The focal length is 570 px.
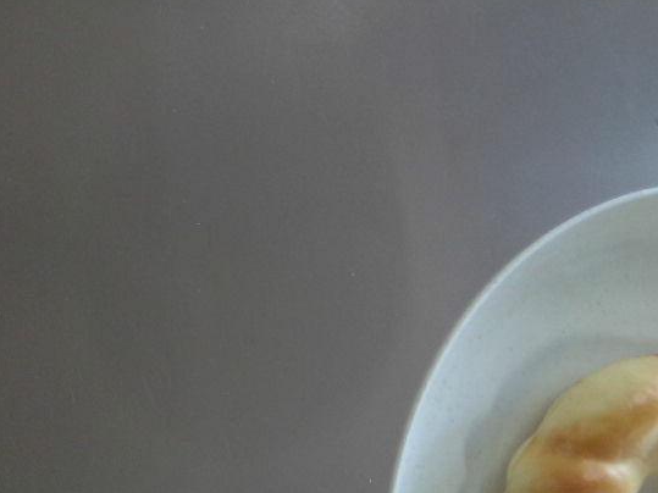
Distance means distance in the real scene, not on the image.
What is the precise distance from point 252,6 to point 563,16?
0.26 m

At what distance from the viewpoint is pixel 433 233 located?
41.0 cm

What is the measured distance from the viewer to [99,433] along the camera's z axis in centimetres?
34.0

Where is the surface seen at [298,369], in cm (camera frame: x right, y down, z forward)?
(-2.0, 8.1, 37.4)

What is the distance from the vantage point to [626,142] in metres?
0.46

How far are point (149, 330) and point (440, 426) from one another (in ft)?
0.76

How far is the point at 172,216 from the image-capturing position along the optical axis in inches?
14.34

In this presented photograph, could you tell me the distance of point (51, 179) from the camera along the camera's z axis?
348mm

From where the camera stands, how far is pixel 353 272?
391 mm

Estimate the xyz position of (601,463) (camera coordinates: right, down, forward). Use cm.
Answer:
(7.6, 6.0, 15.6)

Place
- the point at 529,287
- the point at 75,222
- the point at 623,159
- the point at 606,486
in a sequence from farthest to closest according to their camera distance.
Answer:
the point at 623,159 > the point at 75,222 > the point at 529,287 > the point at 606,486

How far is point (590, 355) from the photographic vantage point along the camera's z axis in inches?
7.15

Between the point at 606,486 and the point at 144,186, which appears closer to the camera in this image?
the point at 606,486

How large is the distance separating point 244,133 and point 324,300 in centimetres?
12.4

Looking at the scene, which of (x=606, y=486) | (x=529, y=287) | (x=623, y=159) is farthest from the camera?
(x=623, y=159)

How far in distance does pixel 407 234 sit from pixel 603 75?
0.23 meters

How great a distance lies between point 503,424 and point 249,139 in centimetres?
26.6

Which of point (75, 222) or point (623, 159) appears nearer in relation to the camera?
point (75, 222)

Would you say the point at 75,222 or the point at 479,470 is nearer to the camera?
the point at 479,470

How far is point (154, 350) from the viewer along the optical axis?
353mm

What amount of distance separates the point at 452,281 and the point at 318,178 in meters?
0.12

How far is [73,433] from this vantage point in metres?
0.34

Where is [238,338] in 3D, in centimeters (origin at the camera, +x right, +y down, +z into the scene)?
(-5.8, 5.9, 36.7)
